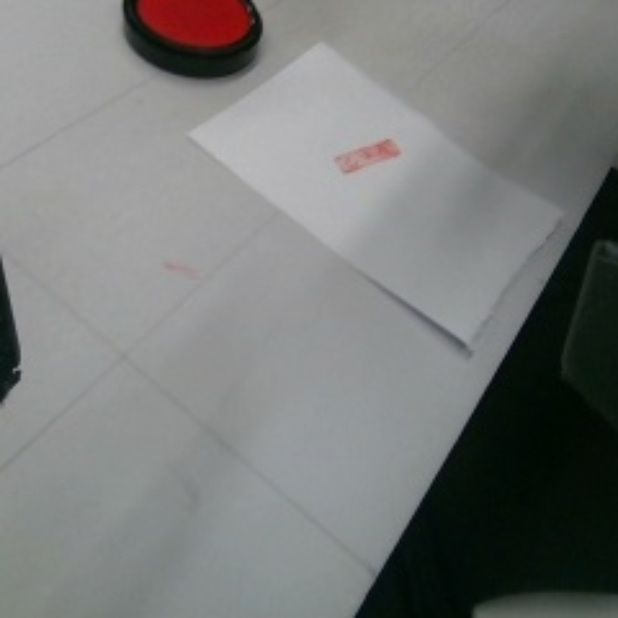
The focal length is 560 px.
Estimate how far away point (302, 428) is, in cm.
19.2
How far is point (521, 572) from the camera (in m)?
0.208
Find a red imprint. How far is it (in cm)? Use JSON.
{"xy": [356, 160], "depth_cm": 26.3}
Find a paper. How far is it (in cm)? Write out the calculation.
Location: (436, 225)
Edges: (251, 94), (512, 277)
Size in pixels = √((512 - 251)² + (277 - 94)²) = 319 px
Physical size ≈ 14.9 cm
Distance = focal length × physical size / size in pixels = 560 × 14.9 / 319 = 26.2 cm
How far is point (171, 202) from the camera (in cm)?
22.9
